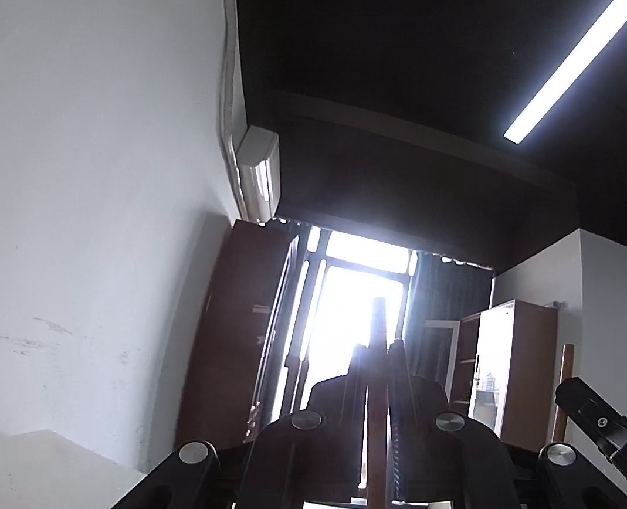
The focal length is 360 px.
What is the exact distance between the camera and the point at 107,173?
951 mm

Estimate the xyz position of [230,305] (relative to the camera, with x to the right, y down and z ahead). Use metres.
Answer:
(-0.534, 0.321, 2.251)

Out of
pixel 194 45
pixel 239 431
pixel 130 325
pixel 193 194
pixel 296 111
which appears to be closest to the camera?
pixel 194 45

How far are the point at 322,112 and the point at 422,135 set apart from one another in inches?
29.62

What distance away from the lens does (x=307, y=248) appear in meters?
3.65

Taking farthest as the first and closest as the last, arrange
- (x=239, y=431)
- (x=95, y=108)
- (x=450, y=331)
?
(x=450, y=331) > (x=239, y=431) > (x=95, y=108)

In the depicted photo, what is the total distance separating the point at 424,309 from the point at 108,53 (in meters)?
3.15

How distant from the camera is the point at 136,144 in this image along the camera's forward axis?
3.504ft

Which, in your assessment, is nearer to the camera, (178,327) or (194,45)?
(194,45)

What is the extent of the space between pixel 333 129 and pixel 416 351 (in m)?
2.05

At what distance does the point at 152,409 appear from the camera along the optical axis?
160.2cm

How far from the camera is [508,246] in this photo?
3.16 m

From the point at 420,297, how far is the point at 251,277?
67.93 inches

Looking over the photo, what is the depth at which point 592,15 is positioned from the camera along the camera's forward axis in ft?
2.72

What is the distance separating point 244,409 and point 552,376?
2.08 m

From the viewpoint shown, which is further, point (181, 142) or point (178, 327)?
point (178, 327)

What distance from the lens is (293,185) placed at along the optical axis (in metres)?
3.19

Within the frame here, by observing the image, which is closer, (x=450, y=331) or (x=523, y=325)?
(x=523, y=325)

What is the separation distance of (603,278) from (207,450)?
2807 mm

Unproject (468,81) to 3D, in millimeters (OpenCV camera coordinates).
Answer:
(952, -1138, 1977)

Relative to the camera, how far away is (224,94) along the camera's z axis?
160.6 cm

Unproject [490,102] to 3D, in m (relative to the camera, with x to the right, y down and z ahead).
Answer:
(1.153, -1.052, 2.066)

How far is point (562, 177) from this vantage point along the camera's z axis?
7.755 feet
